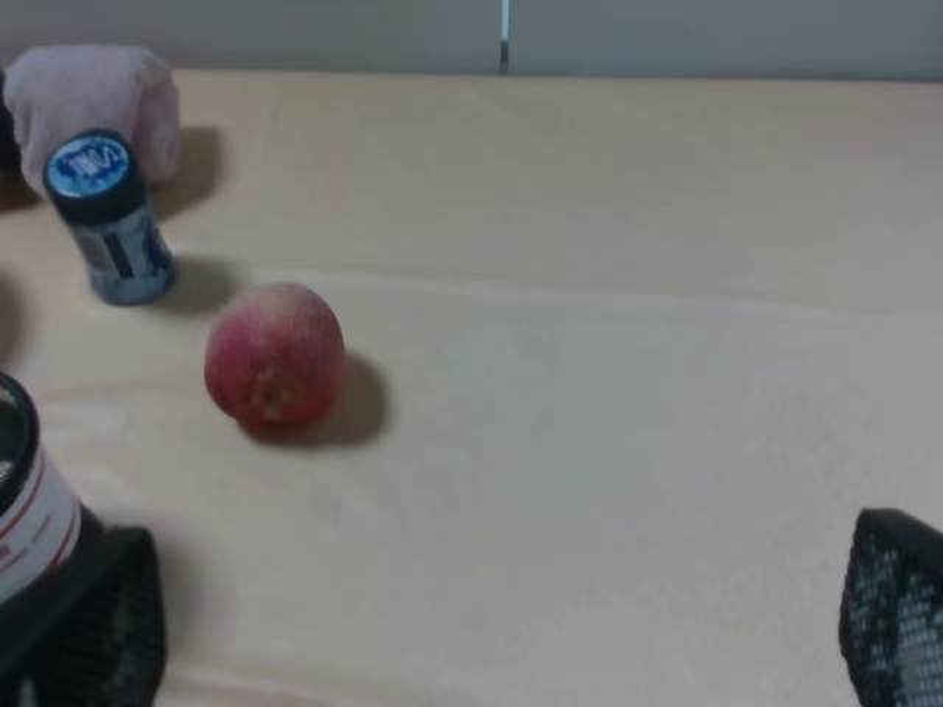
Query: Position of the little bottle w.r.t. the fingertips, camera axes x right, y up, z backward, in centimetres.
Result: (-19.2, 10.3, -34.6)
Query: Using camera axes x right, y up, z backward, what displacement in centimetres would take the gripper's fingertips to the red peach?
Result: (-9.4, 3.2, -29.4)
